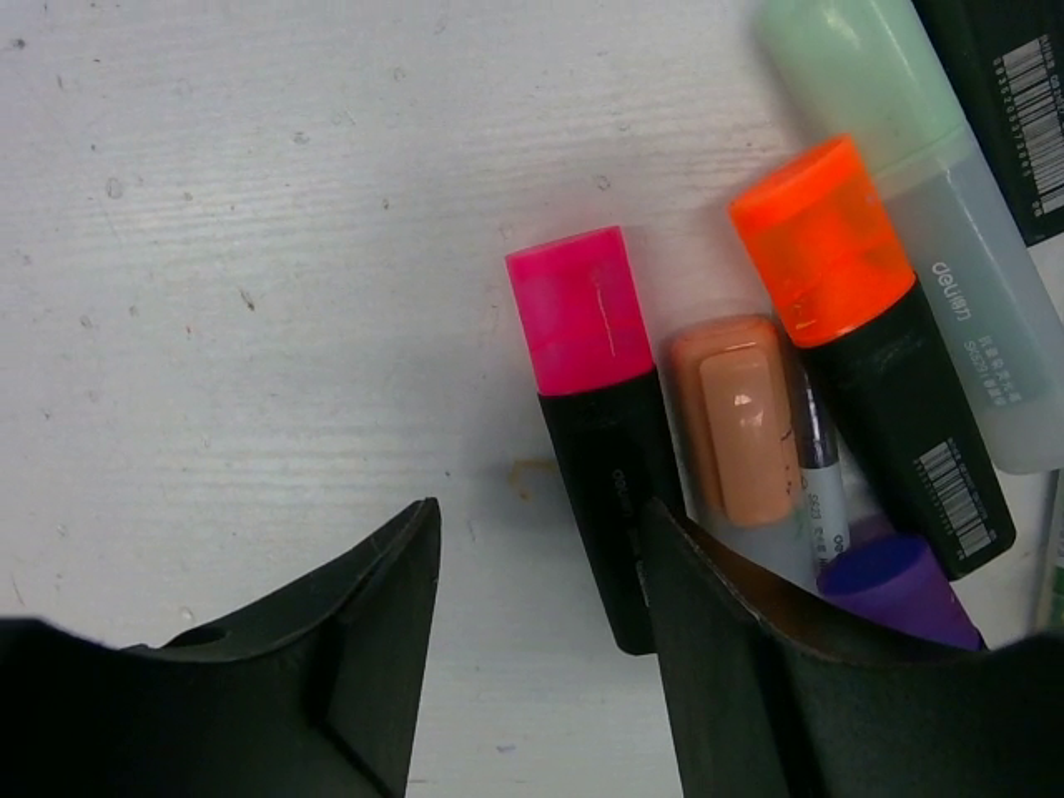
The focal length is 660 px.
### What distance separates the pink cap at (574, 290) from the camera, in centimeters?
13.5 centimeters

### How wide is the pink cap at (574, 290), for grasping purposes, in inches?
1.0 inches

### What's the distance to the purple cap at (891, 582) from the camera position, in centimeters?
14.4 centimeters

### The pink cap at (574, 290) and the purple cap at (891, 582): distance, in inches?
3.7 inches

